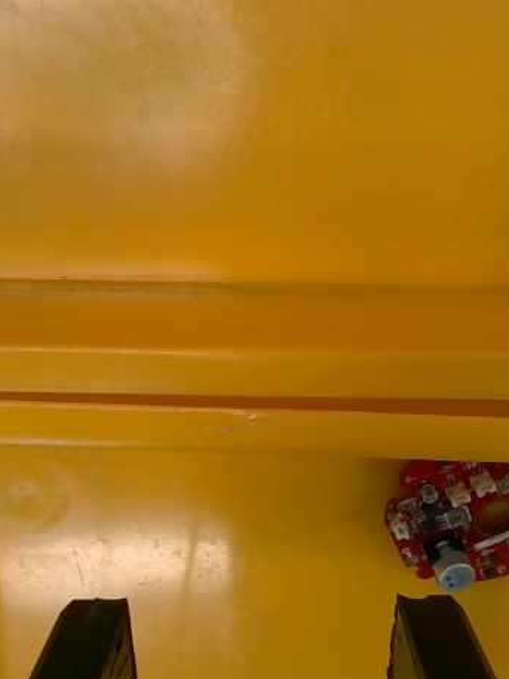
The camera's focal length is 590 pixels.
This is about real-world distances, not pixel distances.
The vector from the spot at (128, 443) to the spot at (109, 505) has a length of 9.5 centimeters.
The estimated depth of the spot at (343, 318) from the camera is 19.9 centimeters.
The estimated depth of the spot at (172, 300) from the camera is 21.6 centimeters.
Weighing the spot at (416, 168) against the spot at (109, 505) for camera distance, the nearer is the spot at (416, 168).
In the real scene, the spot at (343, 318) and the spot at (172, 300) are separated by 6.3 centimeters, point to point.
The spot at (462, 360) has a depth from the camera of 17.0 centimeters.
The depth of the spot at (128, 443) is 18.1 centimeters.
